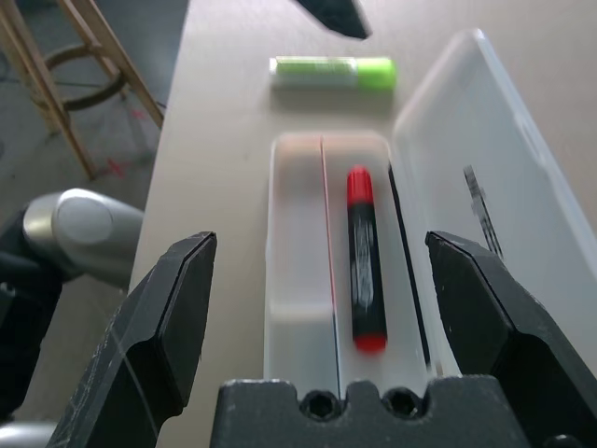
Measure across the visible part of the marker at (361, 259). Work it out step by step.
Actual size ~ 1.7 cm
Opposite edges: (350, 260), (379, 258)
Size in the image = sqrt((379 - 350)**2 + (260 - 258)**2) = 29 px
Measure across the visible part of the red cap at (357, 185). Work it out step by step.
Actual size ~ 1.6 cm
Opposite edges: (347, 185), (370, 185)
Size in the image = 370 - 347 = 23 px
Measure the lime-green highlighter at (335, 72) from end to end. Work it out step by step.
Actual size ~ 11.2 cm
Opposite edges: (269, 70), (396, 74)
Size in the image = sqrt((396 - 269)**2 + (74 - 70)**2) = 127 px
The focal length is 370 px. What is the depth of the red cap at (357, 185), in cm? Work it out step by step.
Depth = focal length * actual size / size in the image = 370 * 1.6 / 23 = 25.7 cm
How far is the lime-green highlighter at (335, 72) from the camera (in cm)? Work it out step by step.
Depth = focal length * actual size / size in the image = 370 * 11.2 / 127 = 32.6 cm
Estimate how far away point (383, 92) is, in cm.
32.3
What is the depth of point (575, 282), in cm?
12.7
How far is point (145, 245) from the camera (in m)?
0.243
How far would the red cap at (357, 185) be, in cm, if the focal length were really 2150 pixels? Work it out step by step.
Depth = focal length * actual size / size in the image = 2150 * 1.6 / 23 = 149.6 cm
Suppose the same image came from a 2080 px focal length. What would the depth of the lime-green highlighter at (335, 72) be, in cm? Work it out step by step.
Depth = focal length * actual size / size in the image = 2080 * 11.2 / 127 = 183.4 cm
